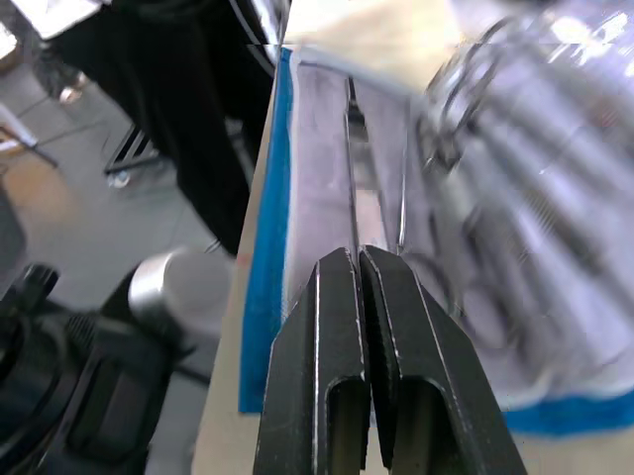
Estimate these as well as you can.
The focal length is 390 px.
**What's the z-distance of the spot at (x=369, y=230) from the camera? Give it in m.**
0.114 m

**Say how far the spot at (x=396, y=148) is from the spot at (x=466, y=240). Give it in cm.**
4.7 cm

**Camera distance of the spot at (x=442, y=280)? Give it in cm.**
11.0 cm

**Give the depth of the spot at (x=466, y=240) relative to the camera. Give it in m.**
0.115 m

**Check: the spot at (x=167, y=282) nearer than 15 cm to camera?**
no

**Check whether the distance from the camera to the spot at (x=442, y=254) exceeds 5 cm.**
yes

